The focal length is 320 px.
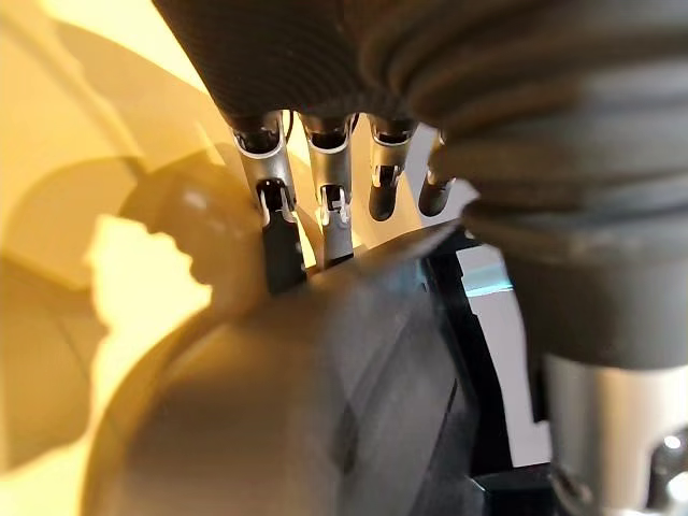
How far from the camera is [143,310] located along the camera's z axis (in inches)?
3.76

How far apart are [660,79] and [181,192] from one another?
117 mm

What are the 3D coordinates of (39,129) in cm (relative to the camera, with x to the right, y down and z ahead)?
(-7.7, -3.4, 7.9)

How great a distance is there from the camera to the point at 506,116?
0.146 feet

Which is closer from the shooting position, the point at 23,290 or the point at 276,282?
the point at 23,290

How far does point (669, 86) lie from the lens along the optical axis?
0.119 feet

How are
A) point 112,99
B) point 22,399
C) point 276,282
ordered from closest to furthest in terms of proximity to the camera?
point 22,399 → point 112,99 → point 276,282

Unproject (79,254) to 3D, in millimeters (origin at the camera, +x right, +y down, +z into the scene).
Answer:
(-70, -4, 84)

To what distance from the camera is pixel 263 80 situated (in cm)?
6.9

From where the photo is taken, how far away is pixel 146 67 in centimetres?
10.0

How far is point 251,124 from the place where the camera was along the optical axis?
8.8cm

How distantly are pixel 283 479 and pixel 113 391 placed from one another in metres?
0.055

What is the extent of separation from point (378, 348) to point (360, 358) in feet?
0.053

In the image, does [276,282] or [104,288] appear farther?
[276,282]

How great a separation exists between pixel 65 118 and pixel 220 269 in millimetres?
58

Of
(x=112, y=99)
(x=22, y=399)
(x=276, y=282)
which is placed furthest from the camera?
(x=276, y=282)

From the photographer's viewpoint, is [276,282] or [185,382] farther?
[276,282]

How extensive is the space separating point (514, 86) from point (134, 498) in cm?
10.3

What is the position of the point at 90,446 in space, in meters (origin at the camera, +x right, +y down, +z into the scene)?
(-0.066, 0.045, 0.081)

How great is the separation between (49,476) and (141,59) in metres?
0.114

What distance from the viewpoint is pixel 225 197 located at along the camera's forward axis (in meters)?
0.120

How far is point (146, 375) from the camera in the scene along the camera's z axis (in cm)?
9.4

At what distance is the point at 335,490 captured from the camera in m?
0.086
